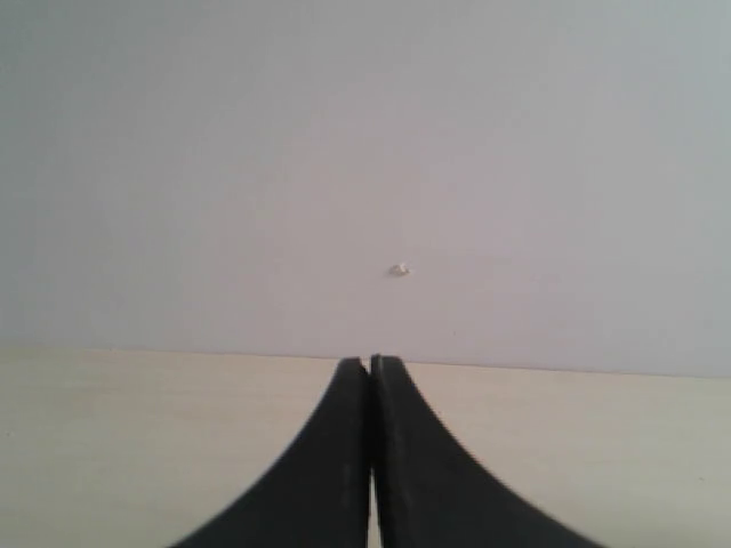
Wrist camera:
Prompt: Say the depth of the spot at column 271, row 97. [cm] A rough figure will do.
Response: 59 cm.

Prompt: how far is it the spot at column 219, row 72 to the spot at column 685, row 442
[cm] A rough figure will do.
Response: 64 cm.

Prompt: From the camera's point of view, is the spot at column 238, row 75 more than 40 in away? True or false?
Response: False.

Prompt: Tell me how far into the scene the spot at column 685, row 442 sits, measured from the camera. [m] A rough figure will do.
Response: 0.62 m.

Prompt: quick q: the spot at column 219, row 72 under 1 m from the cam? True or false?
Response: True.

